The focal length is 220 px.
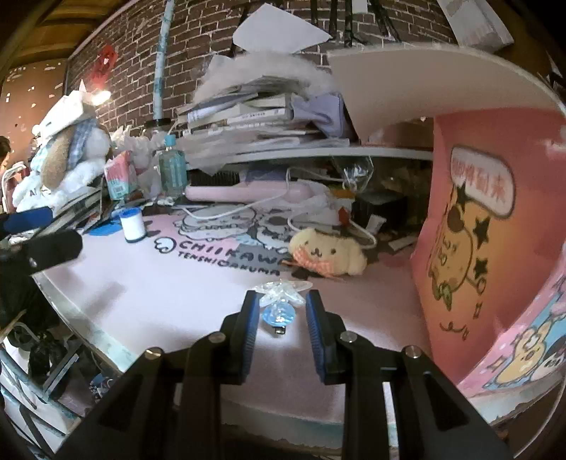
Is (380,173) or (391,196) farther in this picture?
(380,173)

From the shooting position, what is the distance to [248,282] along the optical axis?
0.549 ft

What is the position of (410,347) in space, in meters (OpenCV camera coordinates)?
(0.051, 0.043, 0.068)

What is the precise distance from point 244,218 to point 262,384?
0.210 metres

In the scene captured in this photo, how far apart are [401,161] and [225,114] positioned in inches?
13.50

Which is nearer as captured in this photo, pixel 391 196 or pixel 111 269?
pixel 111 269

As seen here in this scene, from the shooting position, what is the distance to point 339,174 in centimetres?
37.6

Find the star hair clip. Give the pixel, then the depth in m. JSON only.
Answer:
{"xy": [279, 301], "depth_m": 0.135}

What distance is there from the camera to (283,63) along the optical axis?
1.274 feet

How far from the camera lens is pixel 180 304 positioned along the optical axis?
142 millimetres

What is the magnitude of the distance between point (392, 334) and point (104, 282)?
0.804 ft

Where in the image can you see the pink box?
(495, 226)

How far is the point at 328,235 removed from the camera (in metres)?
0.181

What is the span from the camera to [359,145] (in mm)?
287

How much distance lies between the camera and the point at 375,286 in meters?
0.162

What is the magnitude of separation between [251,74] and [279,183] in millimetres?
325

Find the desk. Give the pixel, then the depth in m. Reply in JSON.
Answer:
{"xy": [169, 293], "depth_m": 0.151}

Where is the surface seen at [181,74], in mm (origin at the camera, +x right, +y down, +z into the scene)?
(-383, -628, 573)

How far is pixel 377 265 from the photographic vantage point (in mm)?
187

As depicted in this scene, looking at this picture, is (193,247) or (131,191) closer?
(193,247)
